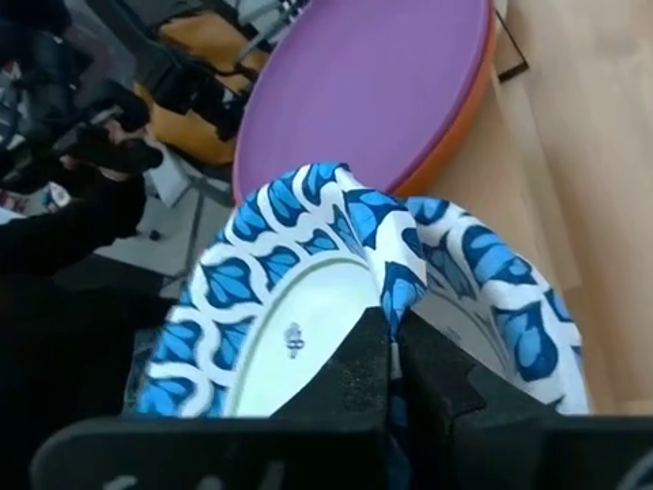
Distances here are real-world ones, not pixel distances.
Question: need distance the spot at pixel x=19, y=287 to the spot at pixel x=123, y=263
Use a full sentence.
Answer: Taking depth into account, the spot at pixel x=19, y=287 and the spot at pixel x=123, y=263 are 196.0 centimetres apart.

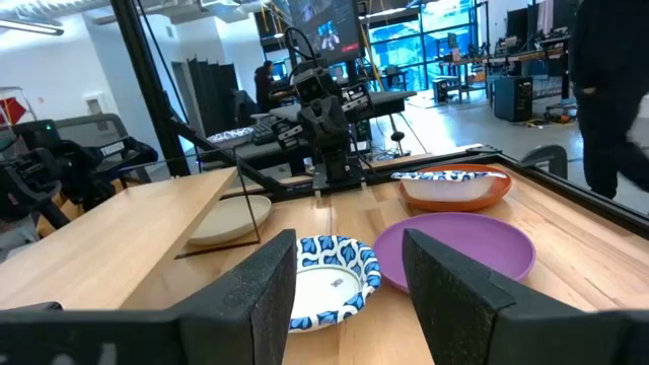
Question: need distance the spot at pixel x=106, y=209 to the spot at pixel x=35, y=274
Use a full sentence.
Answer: Taking depth into account, the spot at pixel x=106, y=209 and the spot at pixel x=35, y=274 are 17.9 centimetres apart.

